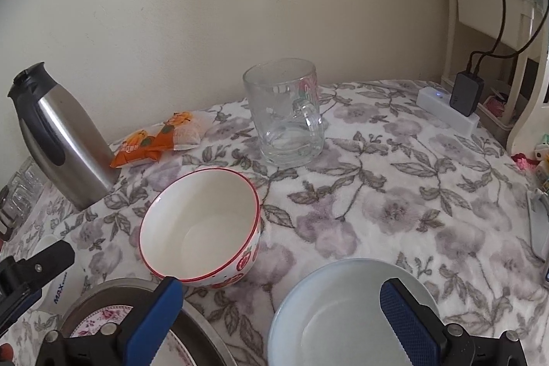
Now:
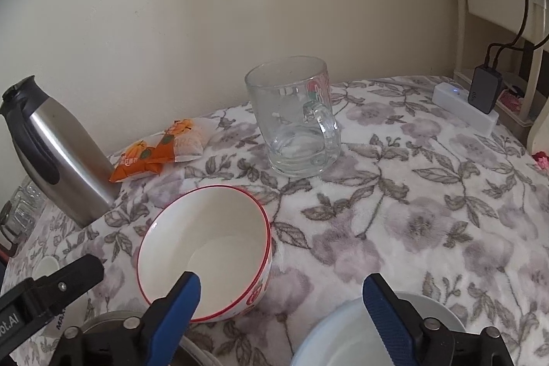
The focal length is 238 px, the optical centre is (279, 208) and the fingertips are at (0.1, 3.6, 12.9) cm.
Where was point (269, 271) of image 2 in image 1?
[256, 245]
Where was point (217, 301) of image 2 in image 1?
[209, 267]
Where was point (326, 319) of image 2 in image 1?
[303, 281]
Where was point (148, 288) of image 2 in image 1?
[149, 257]
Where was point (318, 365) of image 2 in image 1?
[298, 325]
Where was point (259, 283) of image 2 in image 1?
[247, 250]
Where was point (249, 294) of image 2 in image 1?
[239, 259]
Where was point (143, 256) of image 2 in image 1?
[144, 232]
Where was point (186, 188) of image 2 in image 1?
[184, 173]
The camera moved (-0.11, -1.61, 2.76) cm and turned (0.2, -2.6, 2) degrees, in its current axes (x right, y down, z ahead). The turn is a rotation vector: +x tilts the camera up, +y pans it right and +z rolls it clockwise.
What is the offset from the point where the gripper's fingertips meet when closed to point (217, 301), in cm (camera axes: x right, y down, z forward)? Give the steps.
Match in image 1: (209, 267)
Lens distortion: too large to triangulate
Estimated depth ≈ 19.6 cm
Right of the camera ≈ -5.5 cm
Down from the camera ≈ 8.3 cm
From the fingertips = (right, down, depth) - fingertips = (-5.5, 8.3, 19.6) - (0.1, 3.6, 12.9) = (-5.6, 4.7, 6.7) cm
Would the fingertips close on that exact spot? no
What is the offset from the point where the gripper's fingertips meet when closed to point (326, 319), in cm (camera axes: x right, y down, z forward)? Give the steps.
Match in image 1: (303, 281)
Lens distortion: too large to triangulate
Estimated depth ≈ 12.3 cm
Right of the camera ≈ 2.7 cm
Down from the camera ≈ 6.3 cm
From the fingertips = (right, down, depth) - fingertips = (2.7, 6.3, 12.3) - (0.1, 3.6, 12.9) = (2.6, 2.7, -0.6) cm
Would the fingertips close on that exact spot? no
